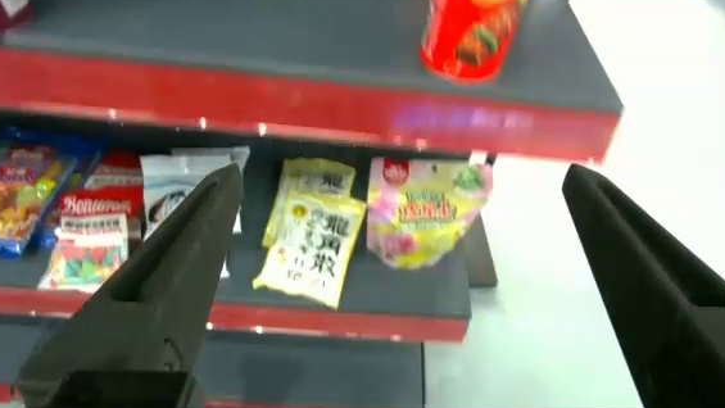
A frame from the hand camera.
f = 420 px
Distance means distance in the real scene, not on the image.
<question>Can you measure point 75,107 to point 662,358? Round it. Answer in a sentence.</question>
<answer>distance from point 75,107 to point 662,358 is roughly 35 cm</answer>
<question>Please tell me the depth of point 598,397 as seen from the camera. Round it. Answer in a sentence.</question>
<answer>From where the picture was taken, point 598,397 is about 113 cm away.</answer>
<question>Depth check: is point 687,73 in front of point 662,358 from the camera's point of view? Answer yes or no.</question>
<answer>no</answer>
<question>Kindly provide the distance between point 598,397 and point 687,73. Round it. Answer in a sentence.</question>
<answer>Measured in 3D, the distance from point 598,397 to point 687,73 is 171 cm.</answer>
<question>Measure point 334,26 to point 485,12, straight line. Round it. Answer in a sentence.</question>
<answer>Measured in 3D, the distance from point 334,26 to point 485,12 is 13 cm.</answer>
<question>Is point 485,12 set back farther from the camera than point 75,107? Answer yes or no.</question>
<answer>no</answer>
